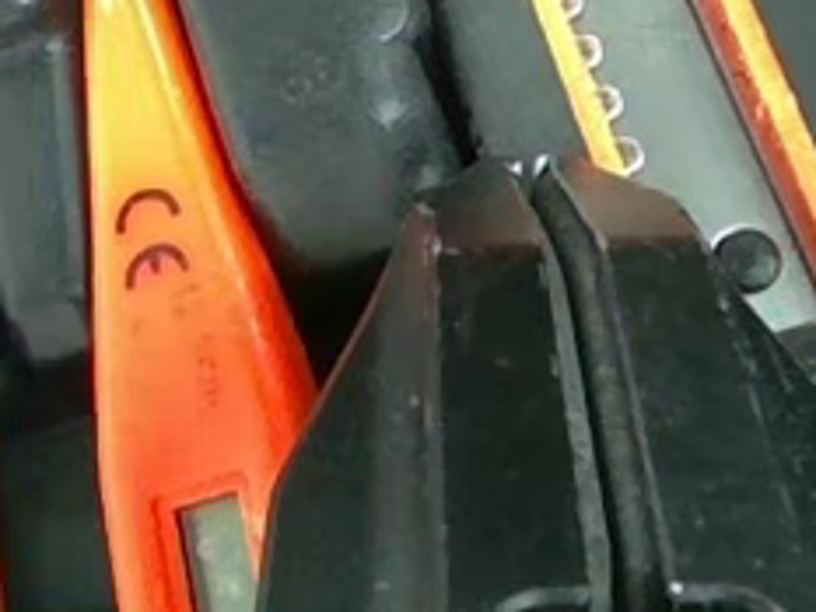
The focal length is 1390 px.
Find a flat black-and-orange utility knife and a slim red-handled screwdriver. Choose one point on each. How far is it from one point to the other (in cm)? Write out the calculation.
Flat black-and-orange utility knife: at (772, 68), depth ≈ 10.9 cm
Slim red-handled screwdriver: at (180, 347), depth ≈ 10.7 cm
Gap across the image ≈ 5.1 cm
Depth gap = 10.9 − 10.7 = 0.2 cm
Total distance = √(gap across the image² + depth gap²) = √(5.1² + 0.2²) = 5.1 cm
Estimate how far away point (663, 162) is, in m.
0.110
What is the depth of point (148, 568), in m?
0.101
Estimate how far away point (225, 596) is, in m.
0.100
